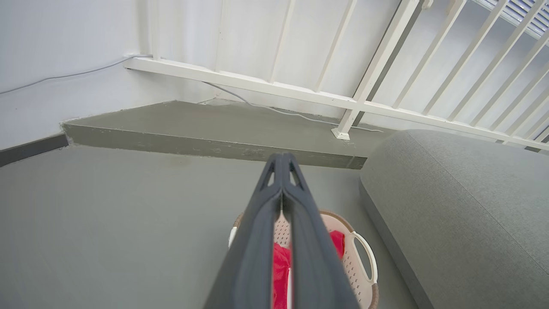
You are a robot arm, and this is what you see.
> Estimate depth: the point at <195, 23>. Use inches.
About 30.1 inches.
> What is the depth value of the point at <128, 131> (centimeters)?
About 65.7 centimeters.
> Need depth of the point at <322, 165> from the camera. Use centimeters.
About 89.0 centimeters.
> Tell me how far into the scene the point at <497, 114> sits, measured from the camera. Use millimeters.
About 1103 millimeters.
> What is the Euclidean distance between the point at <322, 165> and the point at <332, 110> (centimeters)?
About 38.3 centimeters.
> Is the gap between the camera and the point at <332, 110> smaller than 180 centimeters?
Yes.
